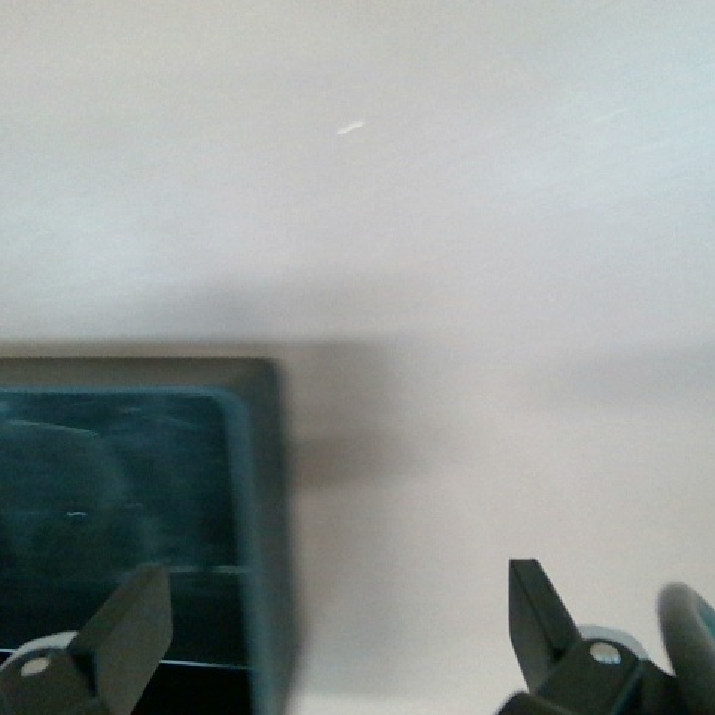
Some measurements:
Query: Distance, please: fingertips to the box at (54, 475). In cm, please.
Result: 29.2 centimeters.
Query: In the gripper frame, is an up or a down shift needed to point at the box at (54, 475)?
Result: Down.
